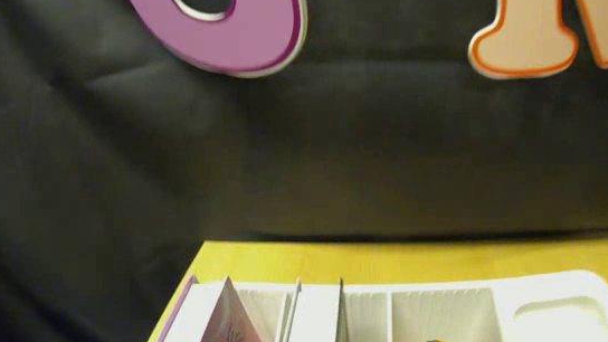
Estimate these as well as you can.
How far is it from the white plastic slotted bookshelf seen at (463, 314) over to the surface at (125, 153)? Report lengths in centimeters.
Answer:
49.1 cm
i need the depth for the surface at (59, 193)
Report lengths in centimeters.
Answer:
48.2 cm
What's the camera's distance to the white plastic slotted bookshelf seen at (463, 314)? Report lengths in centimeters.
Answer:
25.8 cm
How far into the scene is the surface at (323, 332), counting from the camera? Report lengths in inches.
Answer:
6.8 in
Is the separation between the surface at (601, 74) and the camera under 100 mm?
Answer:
no
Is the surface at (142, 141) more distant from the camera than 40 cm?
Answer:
yes
